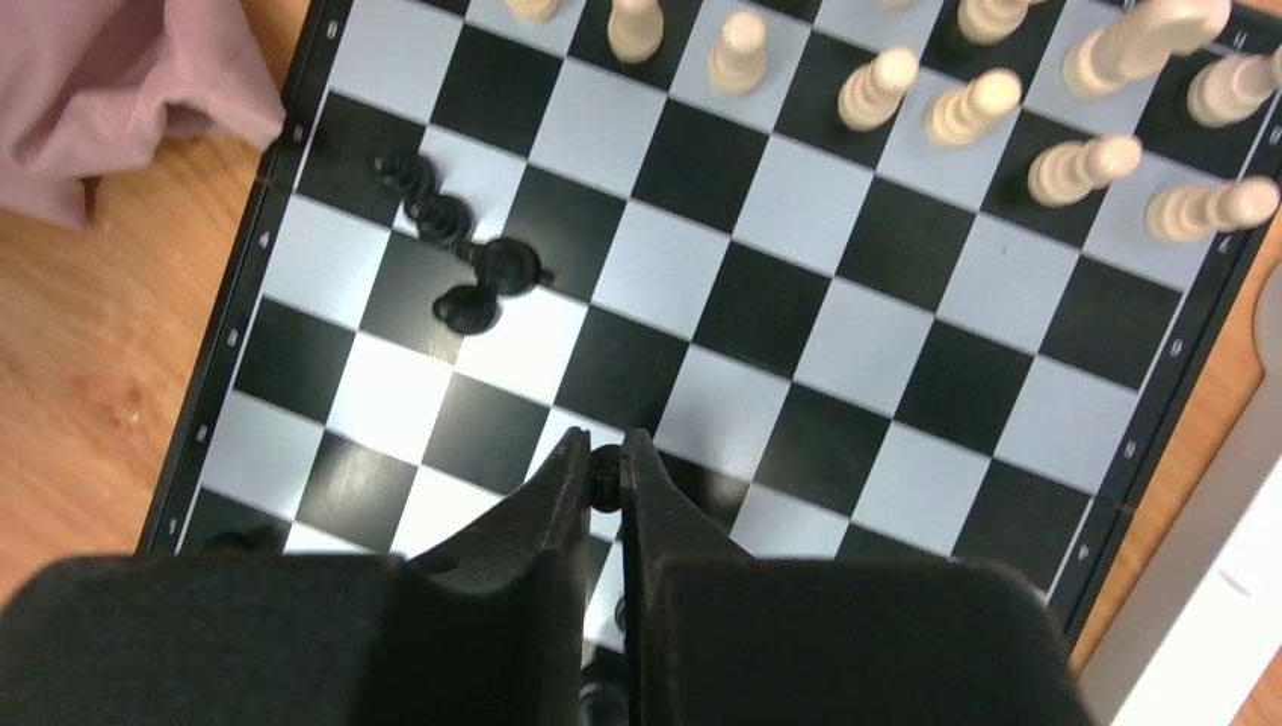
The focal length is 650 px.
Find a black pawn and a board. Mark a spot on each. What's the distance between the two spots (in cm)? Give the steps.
Black pawn: pixel (464, 309), depth ≈ 17.9 cm
Board: pixel (897, 348), depth ≈ 18.9 cm
Gap in the image plane ≈ 12.4 cm
Depth gap = 18.9 − 17.9 = 1.0 cm
Total distance = √(gap in the image plane² + depth gap²) = √(12.4² + 1.0²) = 12.4 cm
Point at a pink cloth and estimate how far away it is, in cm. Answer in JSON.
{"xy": [126, 71], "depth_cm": 18.7}
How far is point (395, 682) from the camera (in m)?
0.034
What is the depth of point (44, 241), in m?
0.215
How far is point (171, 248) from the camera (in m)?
0.213
